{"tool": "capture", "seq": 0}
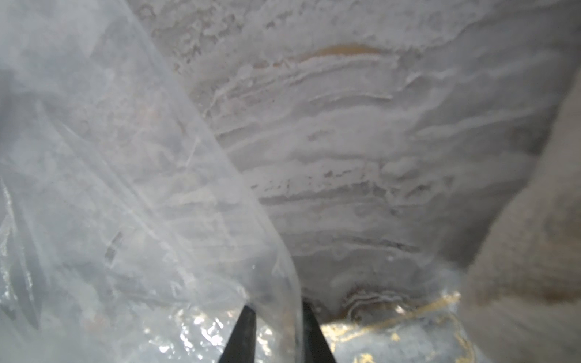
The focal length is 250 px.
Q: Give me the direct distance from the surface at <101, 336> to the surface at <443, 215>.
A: about 15.3 centimeters
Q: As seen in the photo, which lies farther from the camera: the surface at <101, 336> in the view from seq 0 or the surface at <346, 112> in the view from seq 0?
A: the surface at <101, 336> in the view from seq 0
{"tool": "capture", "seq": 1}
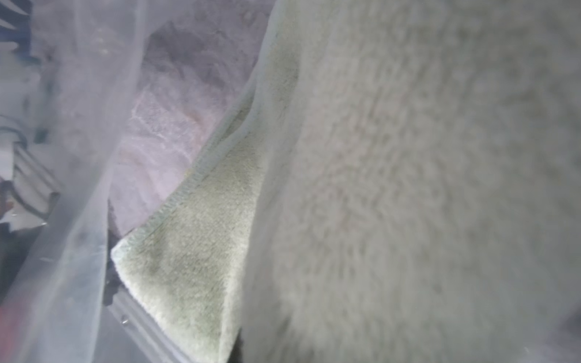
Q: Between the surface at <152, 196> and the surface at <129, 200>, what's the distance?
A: about 4.4 centimeters
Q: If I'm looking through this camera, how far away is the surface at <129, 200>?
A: about 27.0 centimeters
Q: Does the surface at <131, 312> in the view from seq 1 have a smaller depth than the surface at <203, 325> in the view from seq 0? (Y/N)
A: N
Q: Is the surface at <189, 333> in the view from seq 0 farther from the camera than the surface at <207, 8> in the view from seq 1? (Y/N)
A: N
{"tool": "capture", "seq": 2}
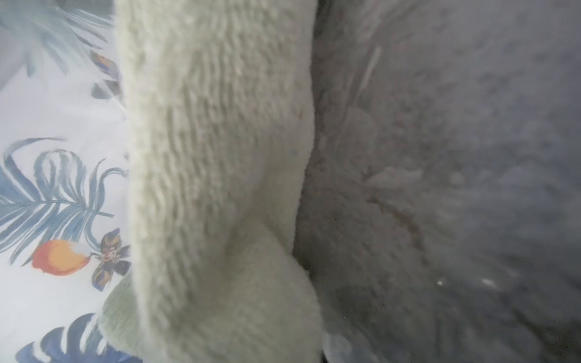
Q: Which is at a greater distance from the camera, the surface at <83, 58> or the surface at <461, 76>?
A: the surface at <83, 58>
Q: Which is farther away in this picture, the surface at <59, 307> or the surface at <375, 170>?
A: the surface at <59, 307>
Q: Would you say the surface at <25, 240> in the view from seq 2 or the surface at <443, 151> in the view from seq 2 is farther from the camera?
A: the surface at <25, 240> in the view from seq 2
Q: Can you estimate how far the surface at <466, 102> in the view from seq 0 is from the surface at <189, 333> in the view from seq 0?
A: about 12.4 centimeters
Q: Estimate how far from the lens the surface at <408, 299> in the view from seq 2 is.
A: about 6.3 centimeters
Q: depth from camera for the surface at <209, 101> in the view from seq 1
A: about 20.6 centimeters
